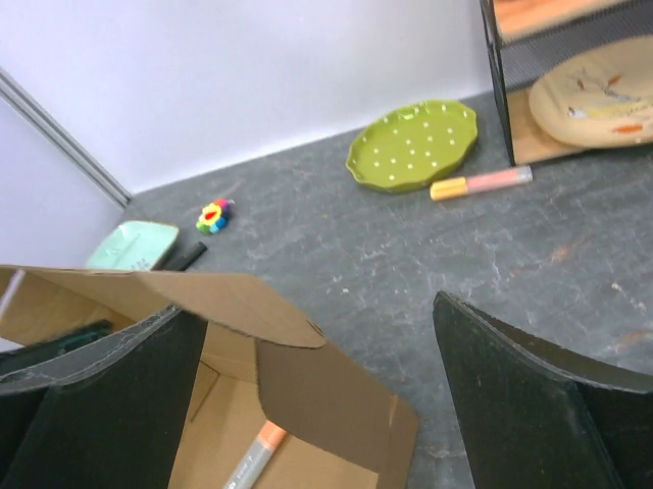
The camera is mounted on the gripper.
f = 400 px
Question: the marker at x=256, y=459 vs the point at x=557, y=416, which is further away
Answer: The marker at x=256, y=459.

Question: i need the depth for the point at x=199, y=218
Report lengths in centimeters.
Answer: 70.5 cm.

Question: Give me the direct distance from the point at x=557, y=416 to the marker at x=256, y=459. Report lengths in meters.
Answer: 0.355 m.

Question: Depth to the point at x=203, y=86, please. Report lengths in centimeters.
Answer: 72.6 cm.

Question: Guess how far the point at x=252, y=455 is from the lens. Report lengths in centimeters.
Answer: 36.7 cm.

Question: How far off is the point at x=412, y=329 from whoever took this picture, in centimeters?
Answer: 40.7 cm.

